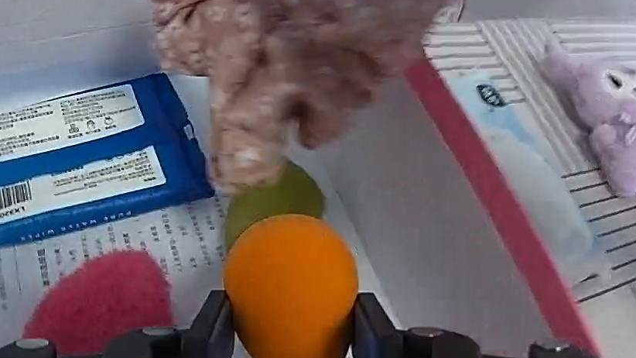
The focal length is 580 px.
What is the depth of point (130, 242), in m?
0.252
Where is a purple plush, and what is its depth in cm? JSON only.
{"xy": [629, 125], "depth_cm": 31.2}
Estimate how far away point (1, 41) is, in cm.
25.2
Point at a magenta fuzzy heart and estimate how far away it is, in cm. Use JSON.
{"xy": [103, 303], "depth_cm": 19.9}
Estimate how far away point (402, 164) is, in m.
0.217
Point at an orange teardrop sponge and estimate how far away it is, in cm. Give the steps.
Position in the image: (290, 303)
Opposite edges: (235, 324), (358, 290)
Apparent span = √((358 - 235)² + (324 - 290)²) = 128 px
Actual span ≈ 3.1 cm
Depth = focal length × actual span / apparent span = 580 × 3.1 / 128 = 14.0 cm
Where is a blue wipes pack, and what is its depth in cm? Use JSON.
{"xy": [64, 167], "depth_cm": 25.5}
